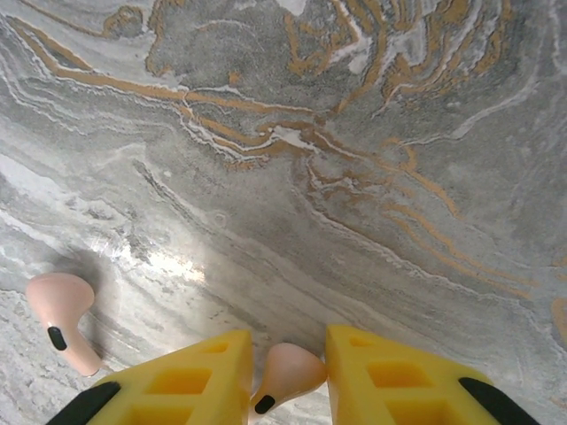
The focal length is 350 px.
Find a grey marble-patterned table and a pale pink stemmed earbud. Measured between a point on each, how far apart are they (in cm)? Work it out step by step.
Grey marble-patterned table: pixel (354, 177), depth ≈ 8.2 cm
Pale pink stemmed earbud: pixel (288, 370), depth ≈ 8.8 cm
Gap in the image plane ≈ 5.1 cm
Depth gap = 8.8 − 8.2 = 0.6 cm
Total distance = √(gap in the image plane² + depth gap²) = √(5.1² + 0.6²) = 5.1 cm
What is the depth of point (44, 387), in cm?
10.7
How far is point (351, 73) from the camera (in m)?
0.077
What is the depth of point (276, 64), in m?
0.078
